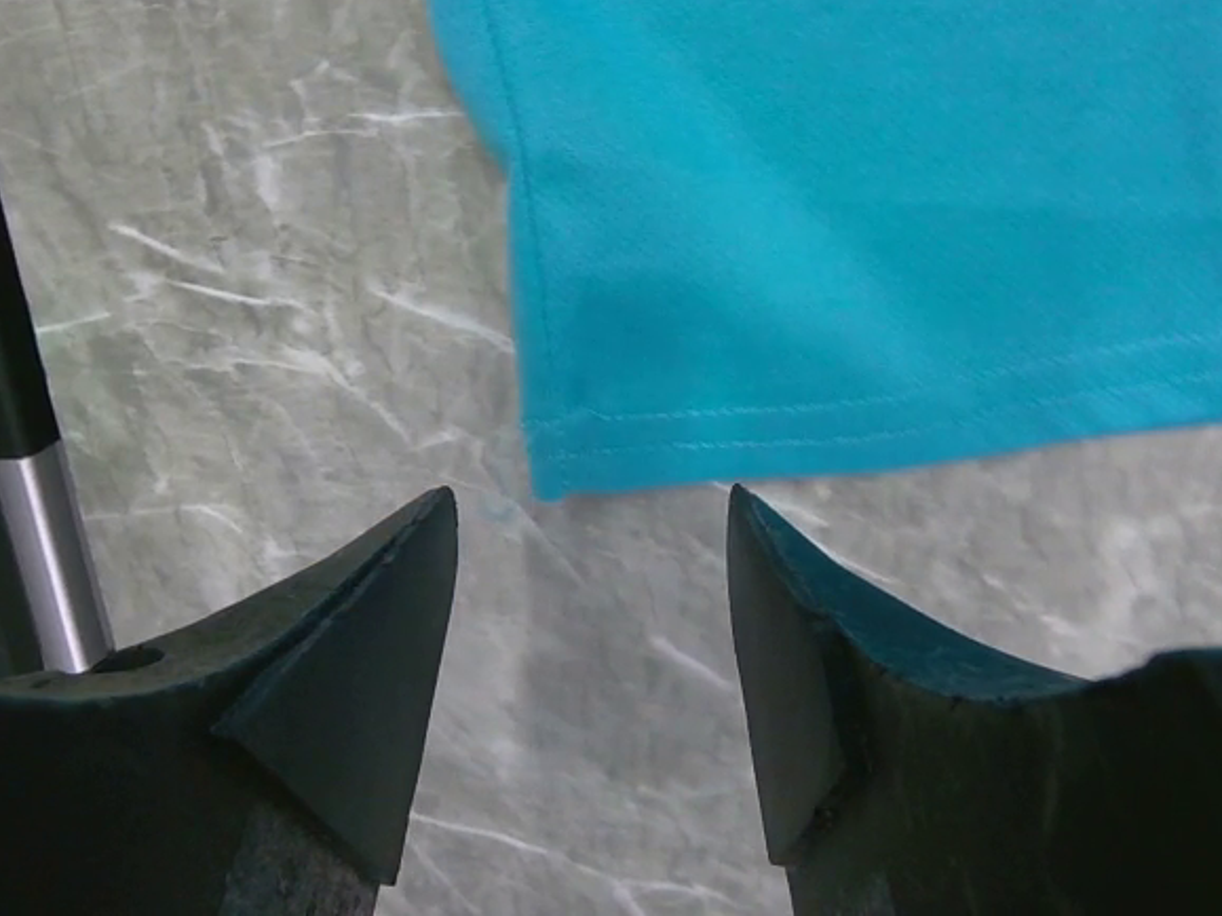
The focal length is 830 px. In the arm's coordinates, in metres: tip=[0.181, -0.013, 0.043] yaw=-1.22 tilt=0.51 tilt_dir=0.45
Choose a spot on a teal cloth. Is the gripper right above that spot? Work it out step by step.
Teal cloth: pixel (887, 186)
Where the gripper would land: (601, 436)
Error right in the image ≈ 0.054 m
Error up in the image ≈ 0.053 m
Image right, in the arm's axes = (cos(yaw), sin(yaw)) = (cos(-1.22), sin(-1.22)) = (0.344, -0.939)
Image up, in the arm's axes = (-sin(yaw), cos(yaw)) = (0.939, 0.344)
Move = error right × image right + error up × image up = 0.054 × (0.344, -0.939) + 0.053 × (0.939, 0.344) = (0.068, -0.032) m
Goal = tip + move = (0.181, -0.013) + (0.068, -0.032) = (0.249, -0.045) m
Distance to move = √(0.068² + (-0.032)²) = 0.075 m
Lined up (within 0.02 m)? 0.075 ≥ 0.02, so no
